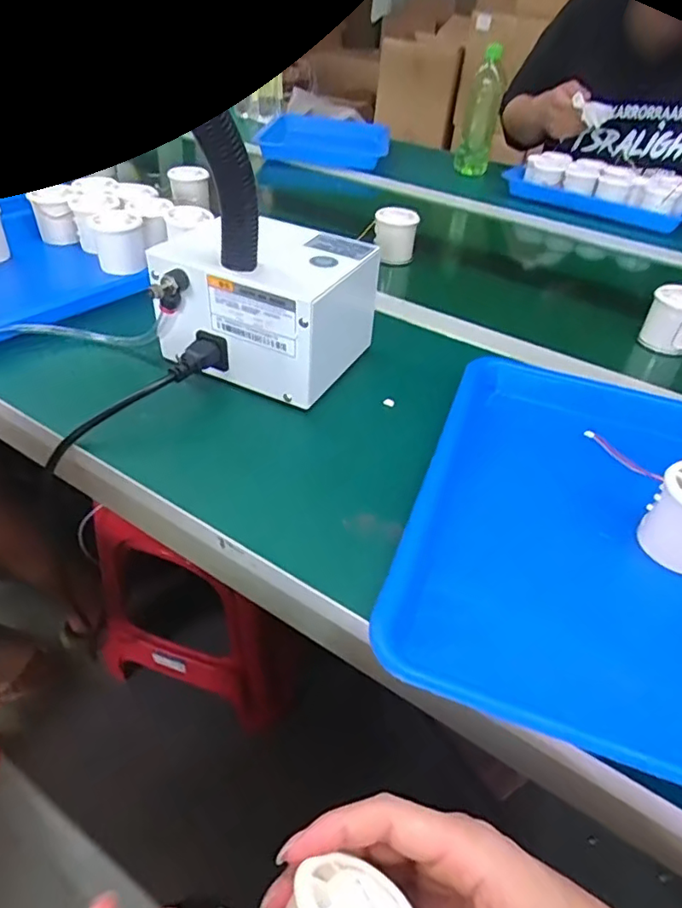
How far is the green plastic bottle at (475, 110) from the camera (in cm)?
109.8
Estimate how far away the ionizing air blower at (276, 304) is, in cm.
51.2
